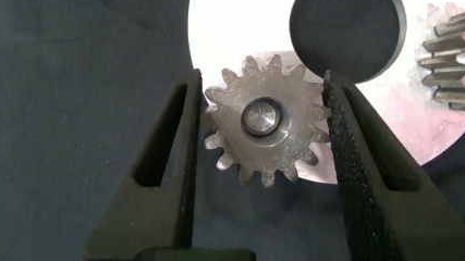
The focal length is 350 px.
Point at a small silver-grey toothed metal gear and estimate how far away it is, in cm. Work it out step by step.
Pixel: (267, 114)
Edge pixels: (266, 185), (268, 63)
Span in the image = √((268 - 266)² + (185 - 63)²) = 122 px
Physical span ≈ 3.9 cm
Depth = focal length · physical span / span in the image = 350 · 3.9 / 122 = 11.2 cm
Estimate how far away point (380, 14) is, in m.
0.155
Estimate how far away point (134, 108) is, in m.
0.158
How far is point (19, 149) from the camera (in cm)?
15.9
